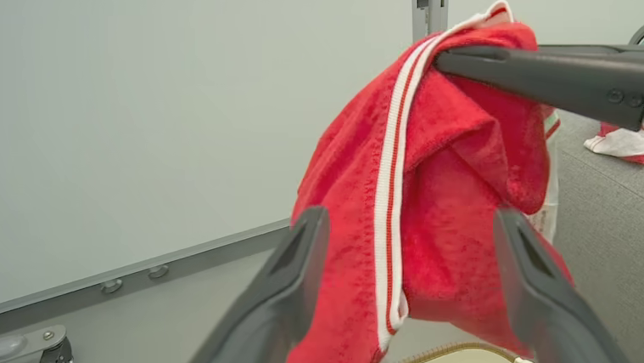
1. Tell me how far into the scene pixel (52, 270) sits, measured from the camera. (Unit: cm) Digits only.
80.5
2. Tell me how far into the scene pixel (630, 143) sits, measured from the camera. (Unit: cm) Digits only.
44.9
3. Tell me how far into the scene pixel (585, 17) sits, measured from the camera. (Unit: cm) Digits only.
92.4
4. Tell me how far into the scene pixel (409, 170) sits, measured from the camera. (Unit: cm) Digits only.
15.5
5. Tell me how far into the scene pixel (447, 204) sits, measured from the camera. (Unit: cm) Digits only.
16.1
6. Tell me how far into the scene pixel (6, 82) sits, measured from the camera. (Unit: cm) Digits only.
65.9
